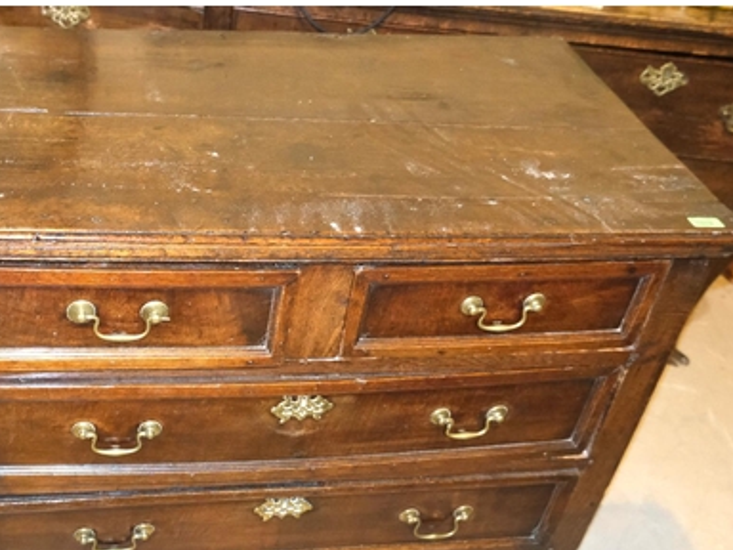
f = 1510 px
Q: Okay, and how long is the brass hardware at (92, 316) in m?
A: About 0.11 m
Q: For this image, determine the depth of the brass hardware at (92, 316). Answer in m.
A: About 1.55 m
